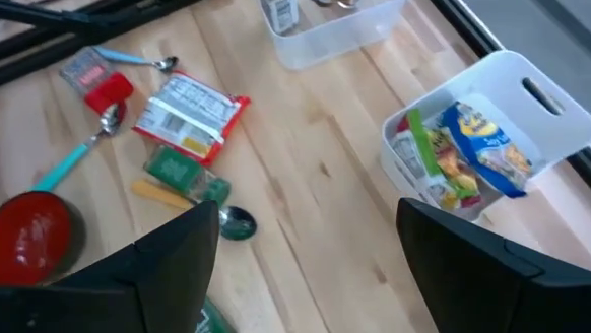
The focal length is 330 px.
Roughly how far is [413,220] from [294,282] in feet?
1.060

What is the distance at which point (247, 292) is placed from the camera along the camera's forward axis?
39.4 centimetres

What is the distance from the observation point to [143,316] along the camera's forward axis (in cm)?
6.0

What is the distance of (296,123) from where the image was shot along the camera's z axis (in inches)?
18.27

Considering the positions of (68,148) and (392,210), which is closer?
(392,210)

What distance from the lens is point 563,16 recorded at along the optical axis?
4.961 feet

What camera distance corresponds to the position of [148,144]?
0.467 m

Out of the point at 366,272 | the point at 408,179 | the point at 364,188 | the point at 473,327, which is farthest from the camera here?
the point at 364,188

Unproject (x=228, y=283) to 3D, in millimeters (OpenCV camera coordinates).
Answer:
(-81, 141, 398)

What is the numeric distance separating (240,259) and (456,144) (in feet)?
0.904

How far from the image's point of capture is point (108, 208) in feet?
1.441

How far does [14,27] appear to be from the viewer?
1.826 feet

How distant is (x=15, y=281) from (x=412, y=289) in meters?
0.453

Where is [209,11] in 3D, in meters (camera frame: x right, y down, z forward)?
(-0.144, -0.260, 0.544)

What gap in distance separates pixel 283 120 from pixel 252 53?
129 millimetres

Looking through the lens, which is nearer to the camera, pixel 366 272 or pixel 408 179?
pixel 408 179

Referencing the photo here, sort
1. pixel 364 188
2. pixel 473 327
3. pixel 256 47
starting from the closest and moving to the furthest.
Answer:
pixel 473 327 → pixel 364 188 → pixel 256 47

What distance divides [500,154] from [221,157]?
12.99 inches

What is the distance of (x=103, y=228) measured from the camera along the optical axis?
430 mm

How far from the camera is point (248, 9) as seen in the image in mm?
539

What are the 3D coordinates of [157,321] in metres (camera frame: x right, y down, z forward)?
(-0.027, 0.031, 0.065)

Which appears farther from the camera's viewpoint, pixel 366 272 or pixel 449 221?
pixel 366 272

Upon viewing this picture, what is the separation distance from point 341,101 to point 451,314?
0.411 meters
